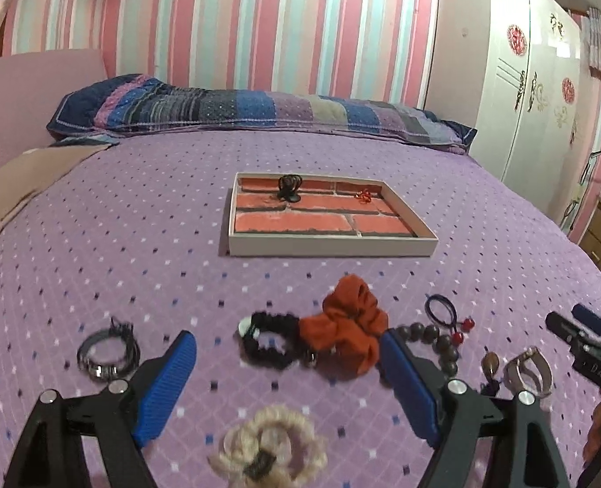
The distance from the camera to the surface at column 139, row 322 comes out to twenty-five centimetres.
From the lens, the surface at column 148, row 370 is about seven centimetres away.
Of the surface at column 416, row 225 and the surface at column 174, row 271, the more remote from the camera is the surface at column 416, row 225.
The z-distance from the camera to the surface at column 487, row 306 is thirty-four centimetres.
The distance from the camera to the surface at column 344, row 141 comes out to one hundred five centimetres.
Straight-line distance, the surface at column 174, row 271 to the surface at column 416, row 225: forty-two centimetres.
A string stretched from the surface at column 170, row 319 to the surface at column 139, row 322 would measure four centimetres.
